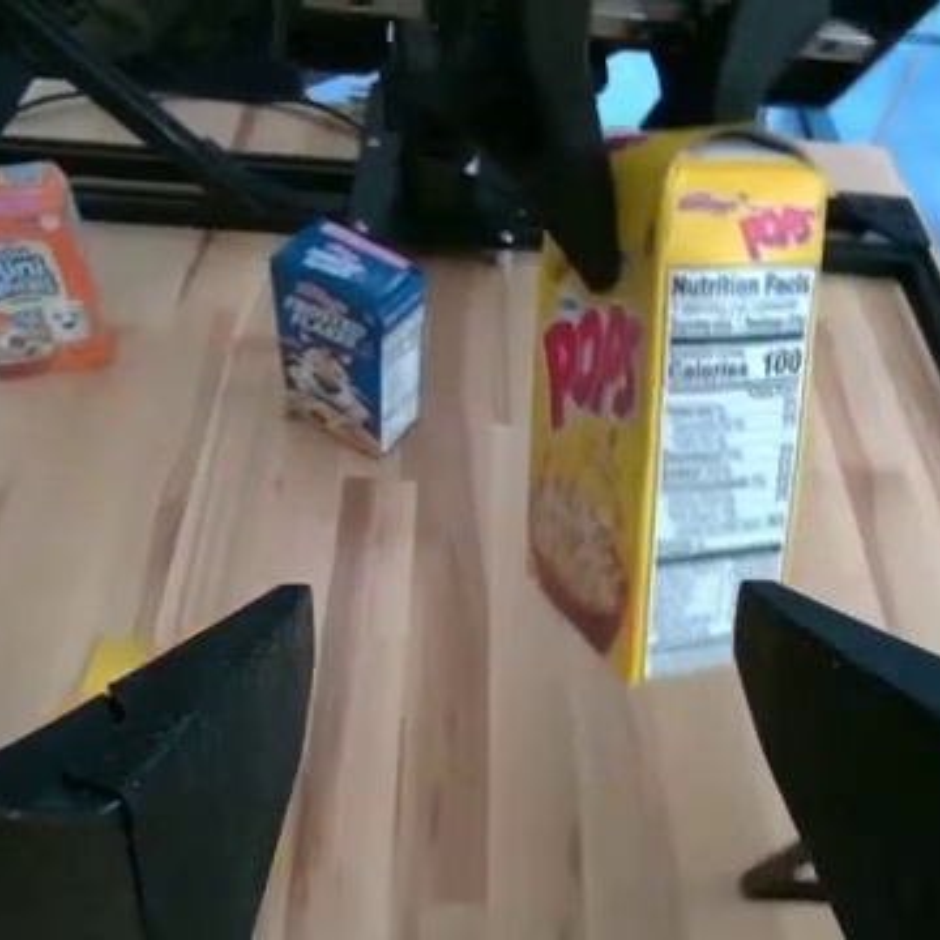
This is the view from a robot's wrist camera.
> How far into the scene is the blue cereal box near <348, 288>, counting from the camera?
0.430 m.
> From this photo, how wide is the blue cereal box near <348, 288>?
0.082 m.
